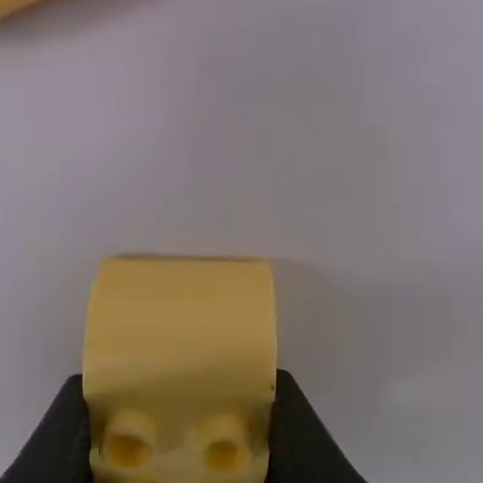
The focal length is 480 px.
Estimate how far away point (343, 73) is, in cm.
7.7
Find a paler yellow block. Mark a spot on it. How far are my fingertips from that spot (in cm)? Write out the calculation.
Where the fingertips would meet: pixel (181, 401), depth: about 9.5 cm
Paler yellow block: pixel (181, 367), depth: about 7.5 cm
Forward = object depth - fingertip depth = 7.5 - 9.5 = -2.0 cm
Right of the fingertips: about 0.0 cm
Down from the fingertips: about -1.3 cm
Total distance = sqrt(forward^2 + right^2 + down^2) = sqrt((-2.0)^2 + 0.0^2 + (-1.3)^2) = 2.4 cm
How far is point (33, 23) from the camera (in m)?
0.078
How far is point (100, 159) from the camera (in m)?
0.085
